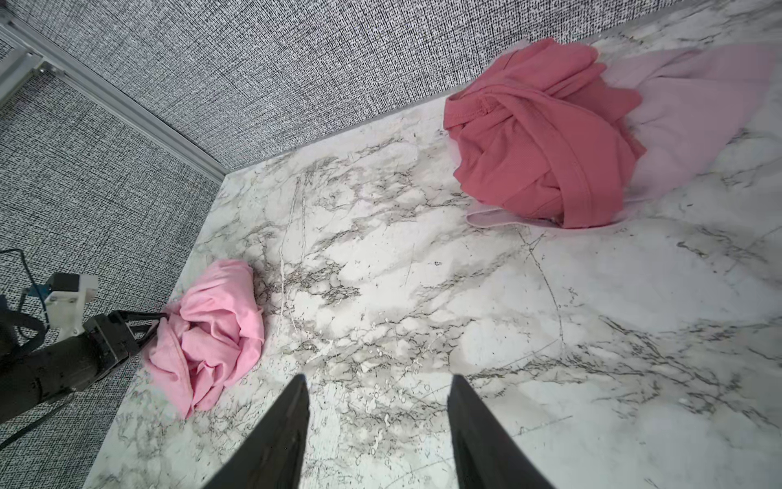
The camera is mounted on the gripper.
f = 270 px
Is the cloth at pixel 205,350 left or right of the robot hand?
It's left for the cloth at pixel 205,350.
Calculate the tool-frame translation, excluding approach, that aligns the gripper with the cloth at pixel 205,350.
Move 24.9 cm to the left and 23.0 cm down.
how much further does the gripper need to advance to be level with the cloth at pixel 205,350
Roughly 22.4 cm.
